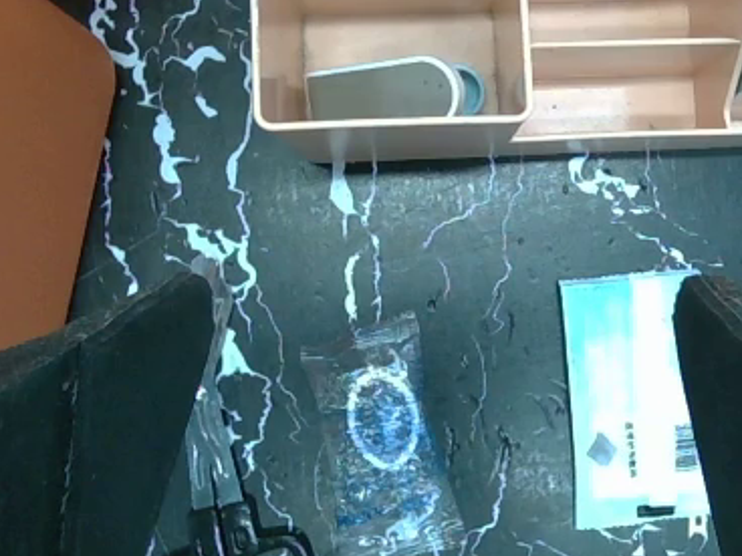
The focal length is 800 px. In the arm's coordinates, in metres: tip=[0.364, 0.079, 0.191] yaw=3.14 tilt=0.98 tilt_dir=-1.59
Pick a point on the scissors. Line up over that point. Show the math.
Scissors: at (226, 532)
Where the gripper would land: (445, 284)
Gap right in the image ≈ -0.085 m
Gap up in the image ≈ -0.097 m
Image right, in the arm's axes = (cos(yaw), sin(yaw)) = (cos(3.14), sin(3.14)) = (-1.000, 0.002)
Image up, in the arm's axes = (-sin(yaw), cos(yaw)) = (-0.002, -1.000)
Move = gap right × image right + gap up × image up = -0.085 × (-1.000, 0.002) + (-0.097) × (-0.002, -1.000) = (0.085, 0.097) m
Goal = tip + move = (0.364, 0.079) + (0.085, 0.097) = (0.449, 0.176) m
Distance to move = √(0.085² + 0.097²) = 0.129 m
Lined up before the move (within 0.02 m)? 0.129 ≥ 0.02, so no
